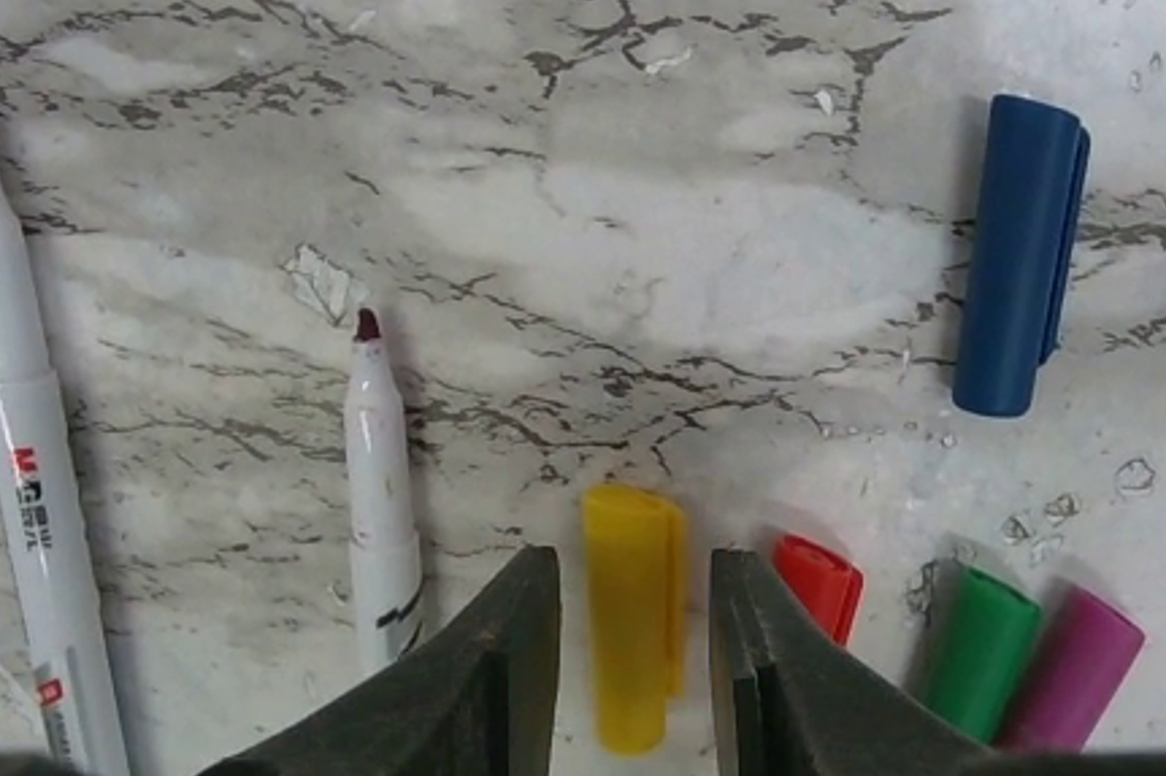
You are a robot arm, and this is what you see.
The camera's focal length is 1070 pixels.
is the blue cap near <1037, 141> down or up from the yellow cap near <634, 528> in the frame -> up
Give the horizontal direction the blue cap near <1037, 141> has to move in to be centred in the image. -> left
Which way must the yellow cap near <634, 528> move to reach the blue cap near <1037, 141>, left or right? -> right
